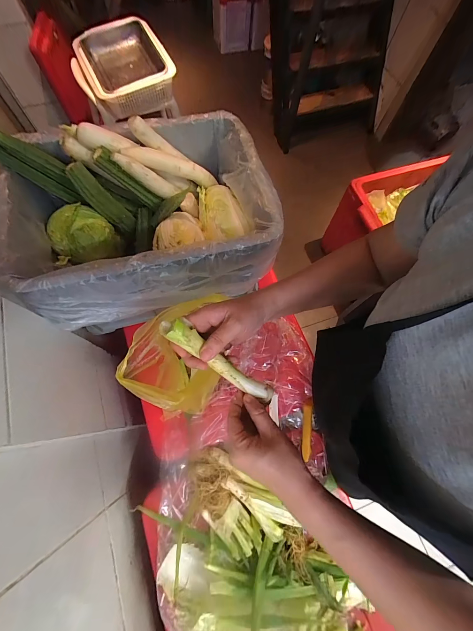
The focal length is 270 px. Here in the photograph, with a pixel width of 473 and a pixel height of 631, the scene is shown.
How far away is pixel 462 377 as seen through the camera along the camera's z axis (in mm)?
193

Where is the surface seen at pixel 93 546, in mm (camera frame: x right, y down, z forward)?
(-338, 545, 629)

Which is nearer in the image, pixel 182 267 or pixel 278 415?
pixel 182 267

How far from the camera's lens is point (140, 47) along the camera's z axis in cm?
134.2

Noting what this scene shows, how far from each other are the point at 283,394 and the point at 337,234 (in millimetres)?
928

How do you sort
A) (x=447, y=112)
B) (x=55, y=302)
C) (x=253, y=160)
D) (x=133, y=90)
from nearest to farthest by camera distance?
(x=55, y=302) → (x=253, y=160) → (x=133, y=90) → (x=447, y=112)

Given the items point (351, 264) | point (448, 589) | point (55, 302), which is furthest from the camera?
point (55, 302)

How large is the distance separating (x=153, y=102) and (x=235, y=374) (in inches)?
59.47

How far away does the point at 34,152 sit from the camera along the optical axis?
1.772ft

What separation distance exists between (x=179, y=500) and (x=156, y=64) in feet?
6.44

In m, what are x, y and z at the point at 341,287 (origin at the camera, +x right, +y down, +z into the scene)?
(0.152, -0.041, 0.384)

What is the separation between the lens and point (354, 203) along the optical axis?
1.19 meters

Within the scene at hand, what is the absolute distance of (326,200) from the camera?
187.3cm

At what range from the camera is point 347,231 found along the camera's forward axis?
4.192 ft

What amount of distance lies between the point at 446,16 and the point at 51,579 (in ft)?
7.22

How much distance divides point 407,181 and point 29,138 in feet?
4.41

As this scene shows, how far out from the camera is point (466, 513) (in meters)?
0.18

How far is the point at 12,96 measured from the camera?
4.706 feet

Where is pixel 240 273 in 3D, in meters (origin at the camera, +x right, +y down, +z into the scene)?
(0.009, -0.091, 0.587)

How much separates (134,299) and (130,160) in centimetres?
30.0

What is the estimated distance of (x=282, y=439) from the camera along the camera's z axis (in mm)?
305

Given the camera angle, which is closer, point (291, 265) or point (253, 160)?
point (253, 160)

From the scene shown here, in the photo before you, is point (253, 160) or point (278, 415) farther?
point (278, 415)
